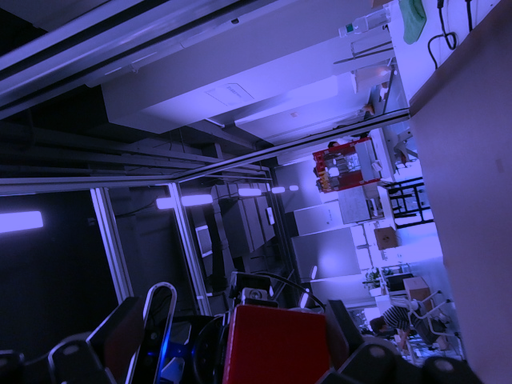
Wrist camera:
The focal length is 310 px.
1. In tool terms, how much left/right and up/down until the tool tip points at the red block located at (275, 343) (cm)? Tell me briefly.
Shift it 2.3cm right and 4.4cm down.
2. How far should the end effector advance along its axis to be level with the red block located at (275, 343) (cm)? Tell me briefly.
3.6cm from the fingertips.
